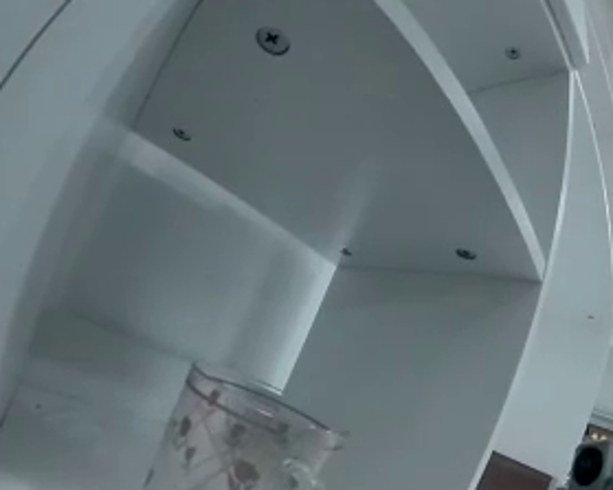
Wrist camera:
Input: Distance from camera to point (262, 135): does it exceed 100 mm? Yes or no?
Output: Yes
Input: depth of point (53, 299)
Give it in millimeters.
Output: Approx. 234 mm
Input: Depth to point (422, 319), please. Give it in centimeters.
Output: Approx. 27.2 cm
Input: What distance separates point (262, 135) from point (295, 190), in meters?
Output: Approx. 0.062 m
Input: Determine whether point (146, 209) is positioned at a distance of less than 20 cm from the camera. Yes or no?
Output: No
